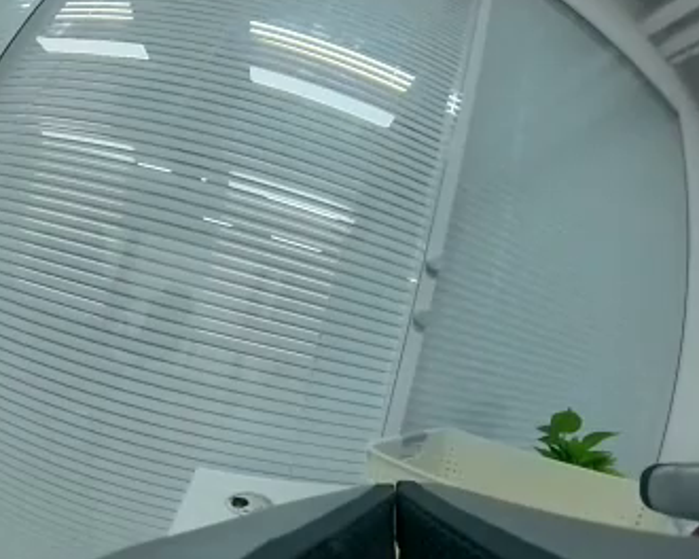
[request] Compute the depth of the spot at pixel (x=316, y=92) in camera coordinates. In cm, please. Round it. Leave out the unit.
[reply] 62
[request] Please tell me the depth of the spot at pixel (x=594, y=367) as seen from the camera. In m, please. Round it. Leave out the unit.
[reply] 0.68
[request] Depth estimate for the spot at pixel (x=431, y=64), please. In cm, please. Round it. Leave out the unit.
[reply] 69
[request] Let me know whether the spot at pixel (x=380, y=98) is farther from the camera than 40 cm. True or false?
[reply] True.
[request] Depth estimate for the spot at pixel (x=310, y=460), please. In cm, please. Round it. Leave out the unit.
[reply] 51
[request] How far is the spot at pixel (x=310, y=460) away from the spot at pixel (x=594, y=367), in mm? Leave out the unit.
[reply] 754
